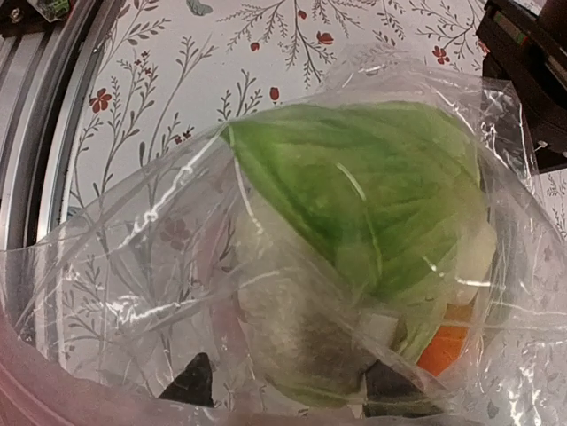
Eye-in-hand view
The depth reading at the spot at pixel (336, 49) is 18.3 cm.
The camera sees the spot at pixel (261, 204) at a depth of 14.9 cm.
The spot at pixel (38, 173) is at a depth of 13.7 cm.
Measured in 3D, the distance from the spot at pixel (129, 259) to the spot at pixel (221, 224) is 5.2 cm.
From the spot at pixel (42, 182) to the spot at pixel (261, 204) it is 13.3 cm.
